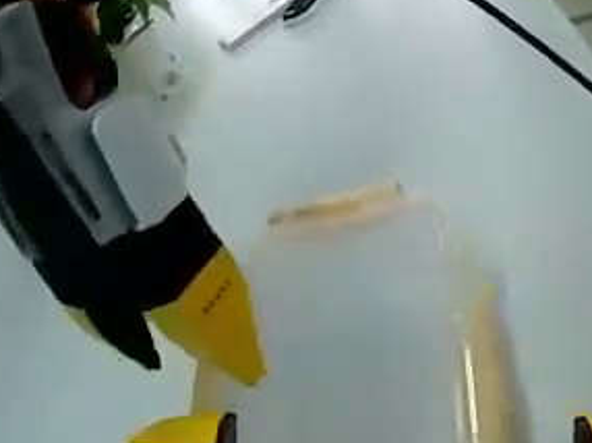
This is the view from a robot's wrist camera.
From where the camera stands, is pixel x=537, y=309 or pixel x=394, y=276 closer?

pixel x=537, y=309

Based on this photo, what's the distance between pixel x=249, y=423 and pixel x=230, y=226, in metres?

0.156

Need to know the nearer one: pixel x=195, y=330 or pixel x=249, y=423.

pixel x=195, y=330

